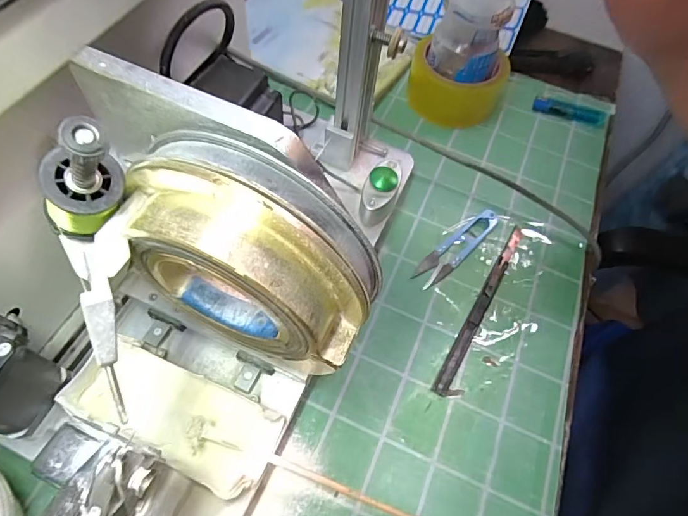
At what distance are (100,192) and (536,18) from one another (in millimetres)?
581

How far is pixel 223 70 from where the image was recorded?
29.3cm

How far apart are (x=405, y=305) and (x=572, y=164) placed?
0.814 feet

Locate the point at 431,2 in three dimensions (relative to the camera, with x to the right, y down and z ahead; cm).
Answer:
(10.7, -31.0, 52.6)

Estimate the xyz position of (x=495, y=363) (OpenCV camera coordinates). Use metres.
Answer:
(0.119, 0.083, 0.340)

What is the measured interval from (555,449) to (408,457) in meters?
0.11

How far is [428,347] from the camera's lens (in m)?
0.34

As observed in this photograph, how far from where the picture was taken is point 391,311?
355mm

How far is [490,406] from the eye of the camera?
0.32 metres

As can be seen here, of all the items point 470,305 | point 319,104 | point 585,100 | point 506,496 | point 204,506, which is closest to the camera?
point 204,506

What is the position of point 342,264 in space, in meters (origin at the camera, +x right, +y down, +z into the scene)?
(0.000, 0.003, 0.161)

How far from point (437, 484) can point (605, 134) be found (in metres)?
0.41

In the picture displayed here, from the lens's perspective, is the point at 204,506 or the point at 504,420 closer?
the point at 204,506

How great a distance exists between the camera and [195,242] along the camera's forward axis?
0.15m

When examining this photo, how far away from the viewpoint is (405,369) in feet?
1.09

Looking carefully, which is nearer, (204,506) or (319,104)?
(204,506)

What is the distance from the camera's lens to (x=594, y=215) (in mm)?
422

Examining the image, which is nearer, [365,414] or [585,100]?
[365,414]

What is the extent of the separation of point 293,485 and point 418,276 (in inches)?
7.33

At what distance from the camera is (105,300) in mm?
161

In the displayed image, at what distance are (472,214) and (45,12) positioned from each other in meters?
0.34

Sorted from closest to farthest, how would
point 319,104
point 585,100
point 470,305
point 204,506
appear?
point 204,506, point 470,305, point 319,104, point 585,100

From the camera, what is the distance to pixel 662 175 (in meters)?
0.60
